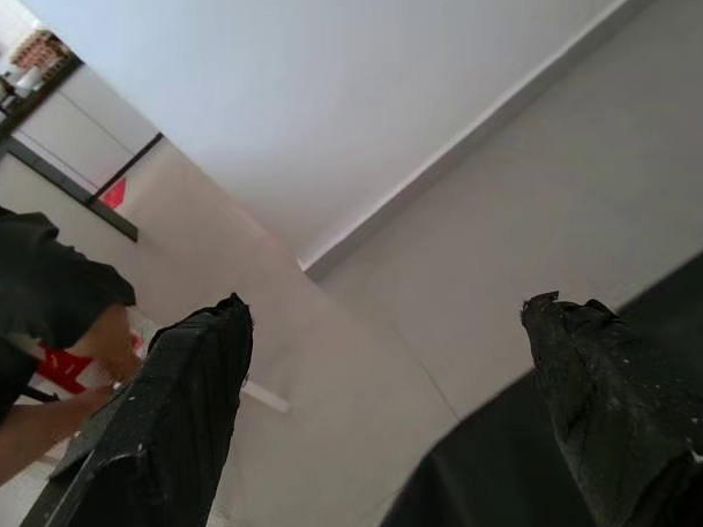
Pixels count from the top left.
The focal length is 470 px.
By my estimate, point (598, 472) is 7.5 centimetres from the camera.
The distance between the lens and point (653, 494) is 6.2 centimetres.
The extra depth of point (425, 172) over point (351, 19) is 29.6 centimetres.
